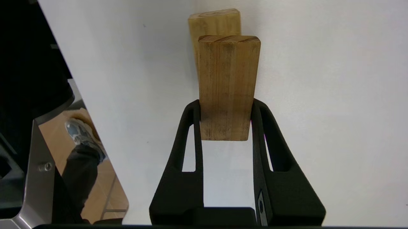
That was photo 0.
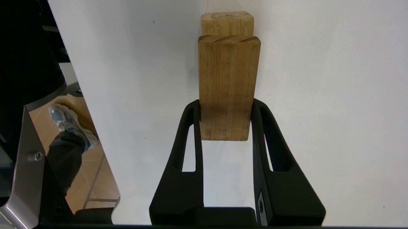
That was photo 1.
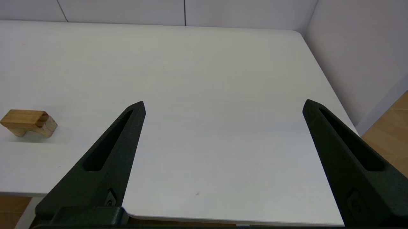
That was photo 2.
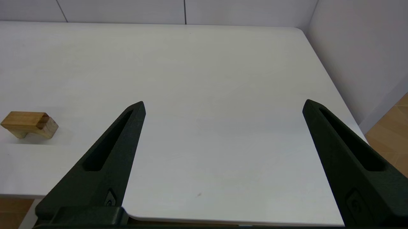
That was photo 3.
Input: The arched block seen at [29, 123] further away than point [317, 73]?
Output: no
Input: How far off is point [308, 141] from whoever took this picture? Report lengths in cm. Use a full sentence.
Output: The depth at point [308, 141] is 38.6 centimeters.
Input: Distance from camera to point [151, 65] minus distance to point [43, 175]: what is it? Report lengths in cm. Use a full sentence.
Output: The extra depth of point [151, 65] over point [43, 175] is 21.8 centimeters.
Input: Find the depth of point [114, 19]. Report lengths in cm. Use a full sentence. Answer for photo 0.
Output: The camera sees point [114, 19] at a depth of 16.2 centimeters.
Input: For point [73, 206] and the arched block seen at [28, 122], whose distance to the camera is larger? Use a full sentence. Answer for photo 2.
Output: Of point [73, 206] and the arched block seen at [28, 122], the one sitting further away is the arched block seen at [28, 122].
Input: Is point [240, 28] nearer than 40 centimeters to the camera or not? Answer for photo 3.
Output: no
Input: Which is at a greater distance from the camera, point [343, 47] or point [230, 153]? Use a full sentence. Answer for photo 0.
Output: Between point [343, 47] and point [230, 153], the one lying at greater depth is point [230, 153].
